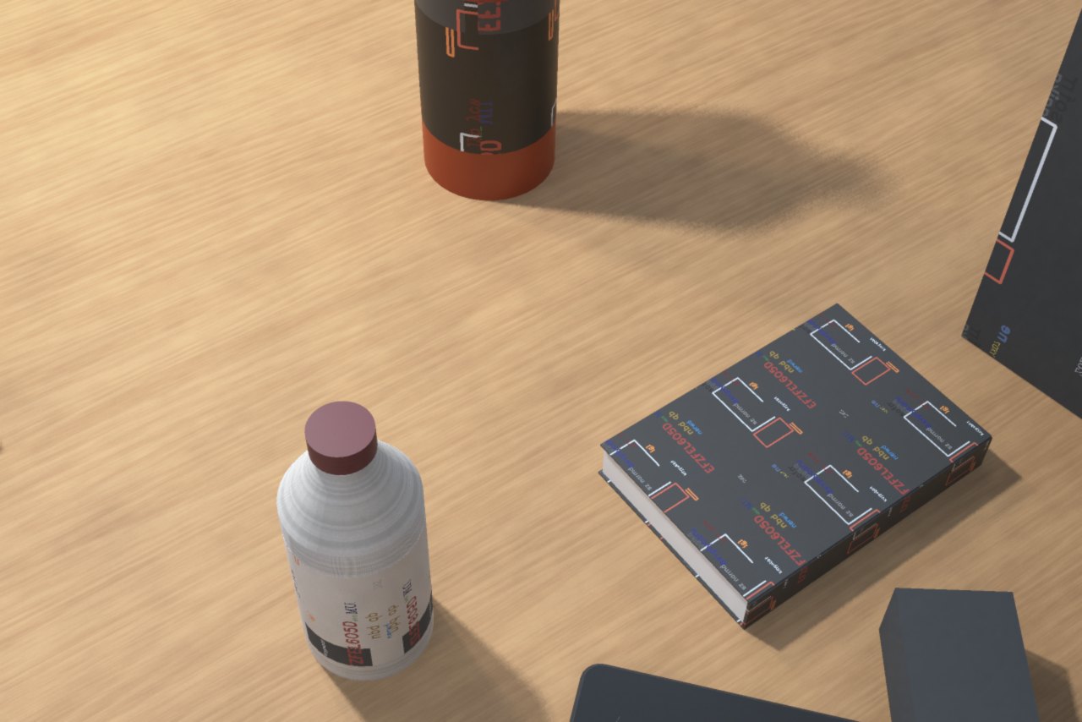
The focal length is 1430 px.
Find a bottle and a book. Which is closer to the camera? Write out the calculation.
Bottle: pixel (357, 546), depth ≈ 62.1 cm
Book: pixel (791, 462), depth ≈ 76.7 cm
Compare the depths: 62.1 < 76.7
Closer: bottle
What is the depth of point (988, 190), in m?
0.946
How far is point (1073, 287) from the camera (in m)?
0.775
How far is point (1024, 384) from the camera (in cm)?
83.9
